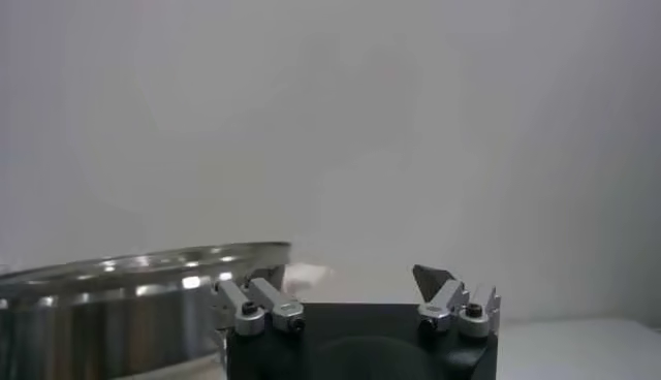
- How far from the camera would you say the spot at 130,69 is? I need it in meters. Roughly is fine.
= 0.73
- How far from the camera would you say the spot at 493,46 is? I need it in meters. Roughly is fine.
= 0.65
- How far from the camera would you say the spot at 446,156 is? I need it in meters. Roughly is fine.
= 0.66
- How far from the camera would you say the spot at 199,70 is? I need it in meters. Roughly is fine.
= 0.71
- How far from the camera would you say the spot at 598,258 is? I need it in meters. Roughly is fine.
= 0.64
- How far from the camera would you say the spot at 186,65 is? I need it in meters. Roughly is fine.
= 0.71
